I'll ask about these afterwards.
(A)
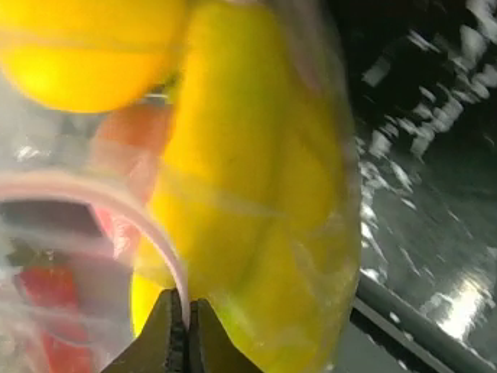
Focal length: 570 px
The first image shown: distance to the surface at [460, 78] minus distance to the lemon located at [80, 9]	3 in
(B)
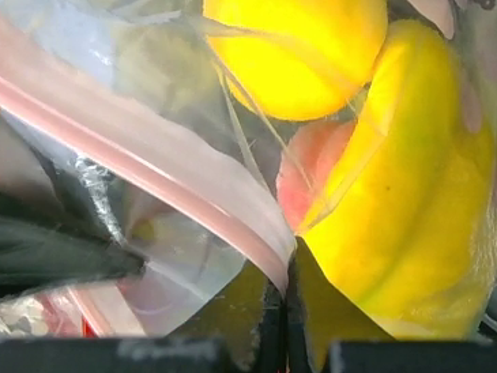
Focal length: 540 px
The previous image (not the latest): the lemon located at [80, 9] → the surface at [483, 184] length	8 in
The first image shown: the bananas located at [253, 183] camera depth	7 in
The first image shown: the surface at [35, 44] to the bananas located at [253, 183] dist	4 in
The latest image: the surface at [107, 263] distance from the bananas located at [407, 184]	4 in
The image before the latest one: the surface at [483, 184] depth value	11 in
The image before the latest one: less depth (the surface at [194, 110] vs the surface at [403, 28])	The surface at [194, 110]
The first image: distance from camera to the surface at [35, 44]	8 in
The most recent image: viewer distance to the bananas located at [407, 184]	7 in
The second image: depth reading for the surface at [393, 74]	7 in
